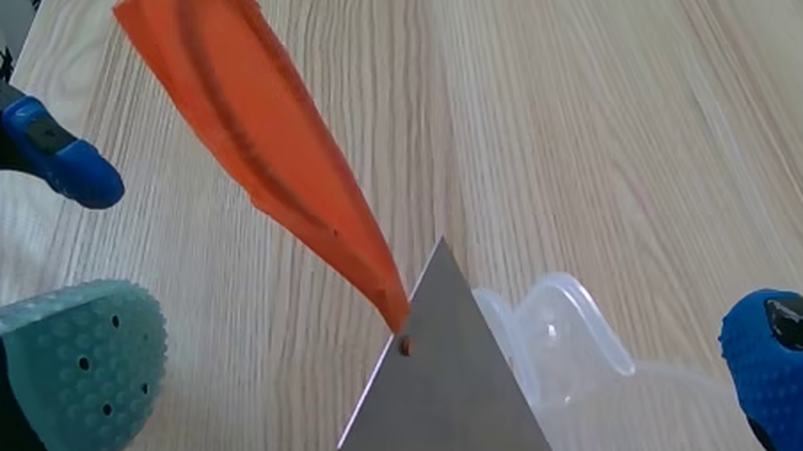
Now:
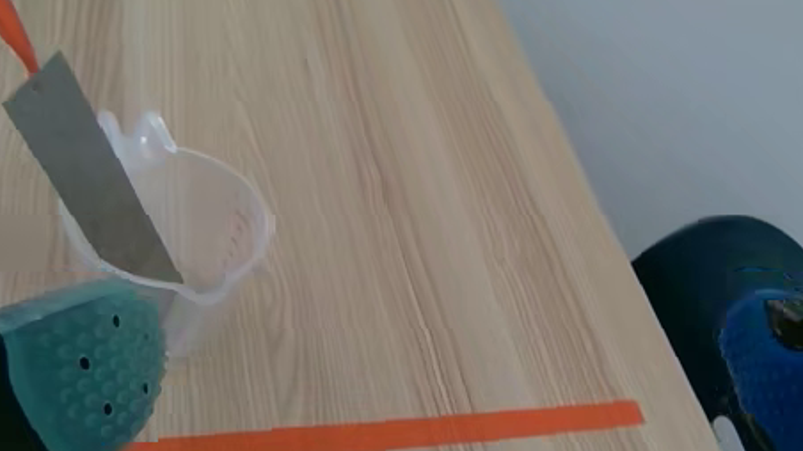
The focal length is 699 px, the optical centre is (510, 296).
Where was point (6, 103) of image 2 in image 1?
[342, 434]
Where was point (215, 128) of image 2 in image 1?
[600, 233]
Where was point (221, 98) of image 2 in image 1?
[596, 178]
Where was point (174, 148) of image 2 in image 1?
[630, 365]
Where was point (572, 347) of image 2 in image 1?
out of view
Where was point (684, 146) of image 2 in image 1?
out of view
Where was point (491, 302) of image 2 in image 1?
out of view
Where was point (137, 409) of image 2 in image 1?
on the gripper
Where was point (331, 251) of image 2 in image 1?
out of view
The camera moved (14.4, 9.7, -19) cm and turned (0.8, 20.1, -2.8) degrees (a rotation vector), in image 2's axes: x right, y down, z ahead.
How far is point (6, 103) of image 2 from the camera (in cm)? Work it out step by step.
In image 1: (342, 434)
Lens distortion: too large to triangulate
Depth ≈ 27.5 cm
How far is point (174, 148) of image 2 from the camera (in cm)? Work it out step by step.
In image 1: (630, 365)
Lens distortion: small
Corrected for the turn = (630, 365) rotated by (-0.8, -20.1, 2.8) degrees = (379, 375)
Disparity in y = 375 − 148 = 227 px
Pixels from centre = 375 − 296 = 79 px
Depth = (focal length × move down − pixels from centre × move ahead) ÷ disparity = (699 × 9.7 − 79 × (-19)) ÷ 227 = (6780.3 − (-1501)) ÷ 227 = 8281.3 ÷ 227 = 36.5 cm
